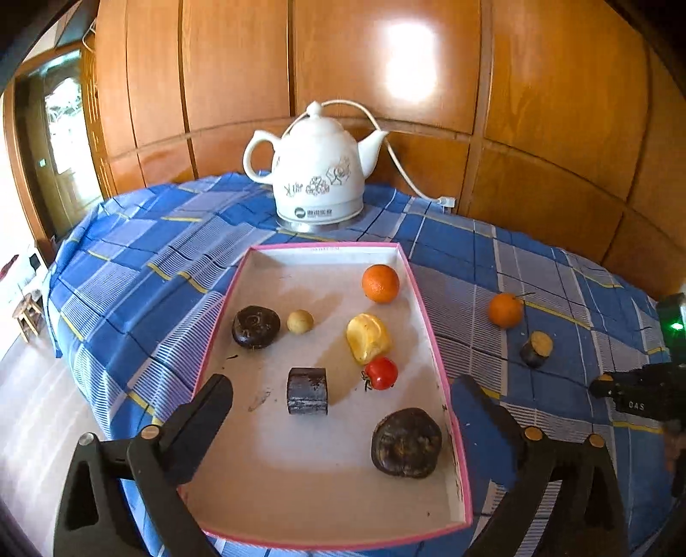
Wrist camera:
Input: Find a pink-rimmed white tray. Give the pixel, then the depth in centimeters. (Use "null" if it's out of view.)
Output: (409, 332), 24.8 centimetres
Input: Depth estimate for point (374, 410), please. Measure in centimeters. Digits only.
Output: 19.2
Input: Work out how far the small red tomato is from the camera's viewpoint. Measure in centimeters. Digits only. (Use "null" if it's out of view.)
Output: 19.5
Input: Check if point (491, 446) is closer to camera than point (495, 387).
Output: yep
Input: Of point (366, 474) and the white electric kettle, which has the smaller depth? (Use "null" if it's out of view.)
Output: point (366, 474)
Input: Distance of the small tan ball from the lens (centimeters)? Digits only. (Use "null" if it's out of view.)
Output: 23.6
